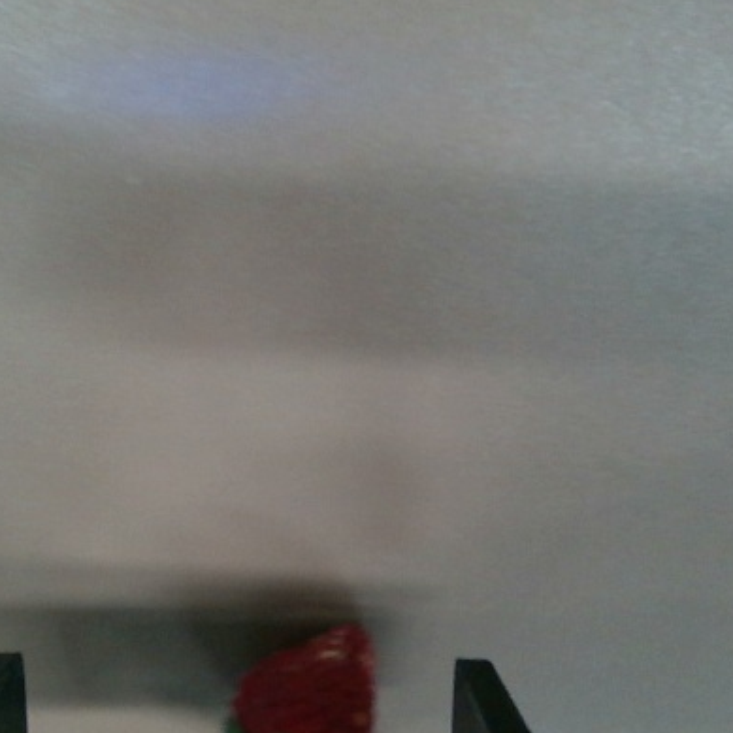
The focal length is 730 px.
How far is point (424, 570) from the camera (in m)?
0.157
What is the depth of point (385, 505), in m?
0.151
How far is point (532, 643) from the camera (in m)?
0.166
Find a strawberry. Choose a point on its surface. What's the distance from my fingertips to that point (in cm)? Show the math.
Where the fingertips would meet: pixel (246, 673), depth: about 16.4 cm
Strawberry: pixel (300, 726), depth: about 14.0 cm
Ahead = object depth - fingertip depth = 14.0 - 16.4 = -2.4 cm
Right of the fingertips: about 1.2 cm
Down from the fingertips: about 0.2 cm
Distance = sqrt(ahead^2 + right^2 + down^2) = sqrt((-2.4)^2 + 1.2^2 + 0.2^2) = 2.7 cm
